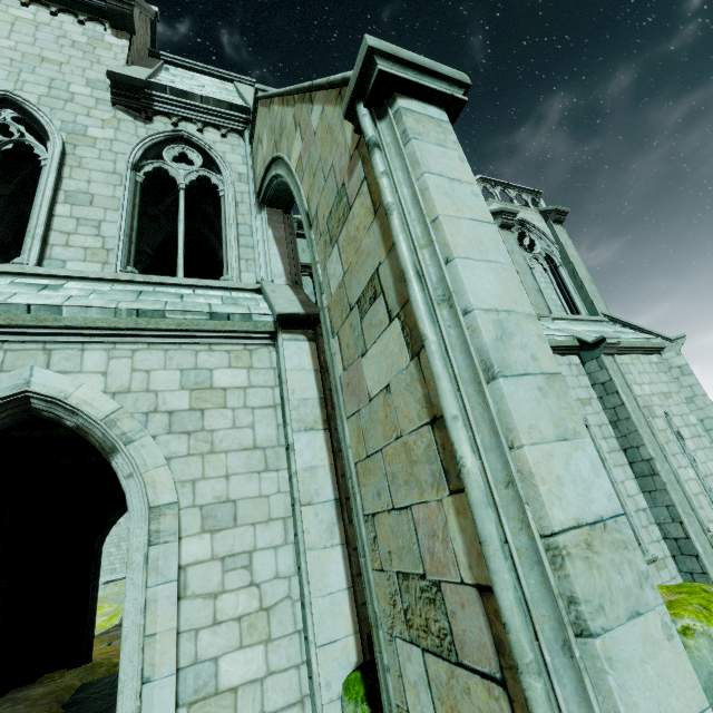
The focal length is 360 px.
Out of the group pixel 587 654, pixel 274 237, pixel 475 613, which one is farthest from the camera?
pixel 274 237

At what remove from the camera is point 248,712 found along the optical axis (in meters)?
4.01

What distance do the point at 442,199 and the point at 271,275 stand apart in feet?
18.1

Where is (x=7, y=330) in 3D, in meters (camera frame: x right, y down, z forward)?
(-4.60, -0.34, 4.70)

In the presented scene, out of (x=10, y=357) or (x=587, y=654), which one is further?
(x=10, y=357)

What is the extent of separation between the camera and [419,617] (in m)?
2.22

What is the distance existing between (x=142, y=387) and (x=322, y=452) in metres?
2.75

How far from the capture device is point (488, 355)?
1.85 m

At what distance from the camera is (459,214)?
2.30 meters

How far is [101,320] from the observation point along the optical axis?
5109 millimetres

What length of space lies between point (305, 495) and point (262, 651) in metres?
1.80

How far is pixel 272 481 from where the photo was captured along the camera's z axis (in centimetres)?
517

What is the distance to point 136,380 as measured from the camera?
16.7 feet

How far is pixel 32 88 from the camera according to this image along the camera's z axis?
24.8 ft

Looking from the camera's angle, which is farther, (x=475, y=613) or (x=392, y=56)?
(x=392, y=56)

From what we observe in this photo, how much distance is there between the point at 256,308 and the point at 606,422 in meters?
8.89

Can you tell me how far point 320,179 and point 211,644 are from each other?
5482mm

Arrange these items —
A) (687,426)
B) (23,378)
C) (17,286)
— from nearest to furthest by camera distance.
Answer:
(23,378) < (17,286) < (687,426)

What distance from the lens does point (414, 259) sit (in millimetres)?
2246

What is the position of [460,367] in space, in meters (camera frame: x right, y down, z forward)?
(0.56, 0.06, 1.92)

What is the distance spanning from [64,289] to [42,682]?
1215 centimetres

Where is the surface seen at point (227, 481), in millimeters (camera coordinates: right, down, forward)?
(-1789, 1743, 4957)

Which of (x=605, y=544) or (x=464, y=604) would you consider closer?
(x=605, y=544)
